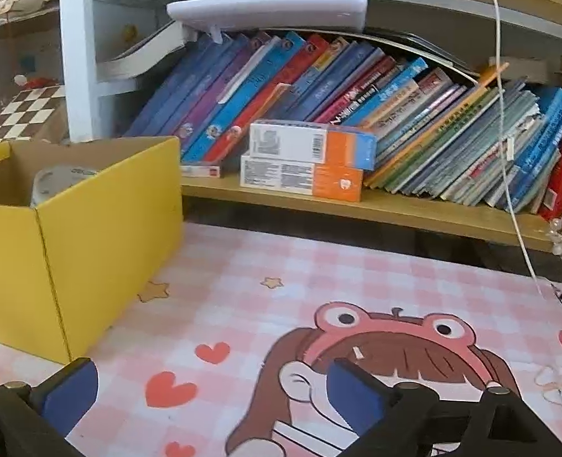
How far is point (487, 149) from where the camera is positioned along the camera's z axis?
0.485m

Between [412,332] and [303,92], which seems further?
[303,92]

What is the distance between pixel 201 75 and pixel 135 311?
1.141ft

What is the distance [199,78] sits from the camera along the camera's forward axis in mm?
531

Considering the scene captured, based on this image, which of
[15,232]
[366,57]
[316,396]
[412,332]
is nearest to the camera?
[15,232]

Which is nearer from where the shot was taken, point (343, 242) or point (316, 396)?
point (316, 396)

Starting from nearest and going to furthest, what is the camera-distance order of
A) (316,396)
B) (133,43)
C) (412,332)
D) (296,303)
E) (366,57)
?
(316,396)
(412,332)
(296,303)
(366,57)
(133,43)

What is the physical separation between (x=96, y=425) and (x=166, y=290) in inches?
6.40

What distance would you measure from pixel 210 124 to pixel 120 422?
424 mm

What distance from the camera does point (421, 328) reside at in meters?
0.332

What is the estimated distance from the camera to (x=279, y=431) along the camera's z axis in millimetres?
224

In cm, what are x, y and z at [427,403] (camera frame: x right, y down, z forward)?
(3.5, 3.8, 8.4)

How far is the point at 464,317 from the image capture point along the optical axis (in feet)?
1.146

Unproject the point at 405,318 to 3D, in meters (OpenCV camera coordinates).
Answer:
(0.111, 0.076, 0.344)

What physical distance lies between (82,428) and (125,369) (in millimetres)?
60

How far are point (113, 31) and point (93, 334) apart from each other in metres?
0.486

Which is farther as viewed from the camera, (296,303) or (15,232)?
(296,303)

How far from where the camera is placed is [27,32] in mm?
728

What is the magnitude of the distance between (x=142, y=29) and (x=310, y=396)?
0.650 meters

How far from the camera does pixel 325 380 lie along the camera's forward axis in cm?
26.9

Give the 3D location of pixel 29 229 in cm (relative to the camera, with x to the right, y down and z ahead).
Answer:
(-14.5, -0.2, 20.8)

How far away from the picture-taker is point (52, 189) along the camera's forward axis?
1.026 ft

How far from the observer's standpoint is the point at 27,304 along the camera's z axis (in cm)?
23.3
